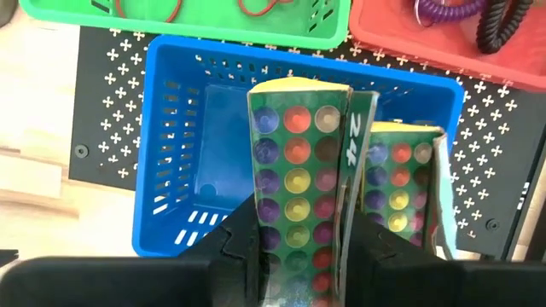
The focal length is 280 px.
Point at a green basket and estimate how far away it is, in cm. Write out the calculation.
Pixel: (188, 31)
Opposite edges: (73, 24), (347, 24)
Size in pixels = 347 − 73 = 274 px
Physical size ≈ 12.9 cm
Distance from the camera = focal length × physical size / size in pixels = 280 × 12.9 / 274 = 13.2 cm
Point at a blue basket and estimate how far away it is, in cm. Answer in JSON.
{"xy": [171, 128], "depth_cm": 15.3}
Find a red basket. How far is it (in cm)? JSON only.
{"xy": [444, 59], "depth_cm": 12.9}
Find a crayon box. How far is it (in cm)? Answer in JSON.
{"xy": [298, 170], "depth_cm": 7.4}
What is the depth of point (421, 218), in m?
0.09
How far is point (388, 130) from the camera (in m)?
0.09
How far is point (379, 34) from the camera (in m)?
0.18
